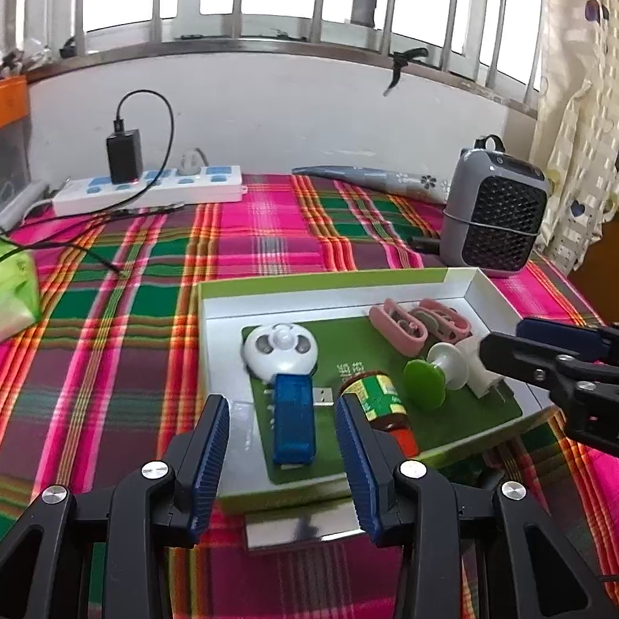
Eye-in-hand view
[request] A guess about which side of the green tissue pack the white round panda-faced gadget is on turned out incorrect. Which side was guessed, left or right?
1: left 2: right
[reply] 1
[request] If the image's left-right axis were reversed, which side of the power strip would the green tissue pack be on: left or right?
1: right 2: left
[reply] 1
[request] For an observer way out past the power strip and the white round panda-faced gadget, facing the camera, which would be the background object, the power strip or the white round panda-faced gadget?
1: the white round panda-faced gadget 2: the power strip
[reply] 1
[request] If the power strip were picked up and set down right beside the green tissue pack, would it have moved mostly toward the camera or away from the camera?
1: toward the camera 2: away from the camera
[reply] 1
